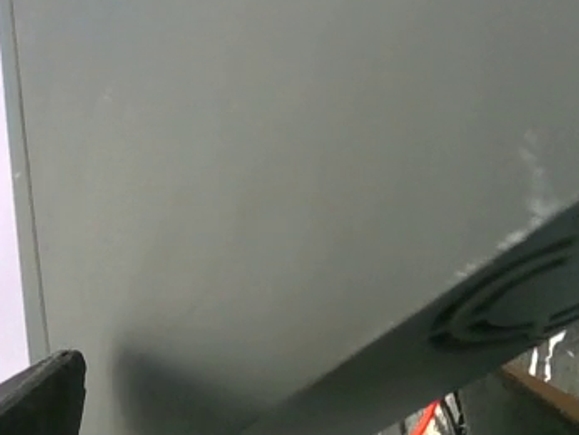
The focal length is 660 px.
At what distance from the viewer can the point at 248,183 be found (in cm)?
11.7

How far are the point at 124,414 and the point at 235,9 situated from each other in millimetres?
91

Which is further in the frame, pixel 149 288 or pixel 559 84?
pixel 149 288

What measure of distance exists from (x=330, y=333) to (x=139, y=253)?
0.226 ft

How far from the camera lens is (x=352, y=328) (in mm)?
91

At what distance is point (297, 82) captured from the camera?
0.109 metres

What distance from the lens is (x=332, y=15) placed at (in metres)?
0.104

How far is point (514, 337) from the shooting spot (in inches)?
4.04

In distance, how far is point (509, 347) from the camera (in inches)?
4.18

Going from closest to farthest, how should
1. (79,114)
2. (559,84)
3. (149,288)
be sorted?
1. (559,84)
2. (149,288)
3. (79,114)

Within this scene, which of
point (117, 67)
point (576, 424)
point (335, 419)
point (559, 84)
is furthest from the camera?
point (117, 67)

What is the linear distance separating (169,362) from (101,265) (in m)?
0.045

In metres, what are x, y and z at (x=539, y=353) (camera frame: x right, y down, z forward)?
(0.153, 0.084, 0.397)

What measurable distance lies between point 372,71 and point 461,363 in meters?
0.049

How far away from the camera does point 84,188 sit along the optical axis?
0.182 meters

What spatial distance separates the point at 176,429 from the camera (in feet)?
0.417

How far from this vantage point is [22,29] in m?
0.256

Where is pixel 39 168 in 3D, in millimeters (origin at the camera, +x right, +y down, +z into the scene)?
(-84, -16, 220)

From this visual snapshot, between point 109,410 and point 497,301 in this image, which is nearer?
point 497,301

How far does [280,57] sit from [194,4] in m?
0.038

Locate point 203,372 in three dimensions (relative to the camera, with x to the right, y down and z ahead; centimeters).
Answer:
(-1.6, 2.9, 12.1)

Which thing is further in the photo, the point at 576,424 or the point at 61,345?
the point at 61,345
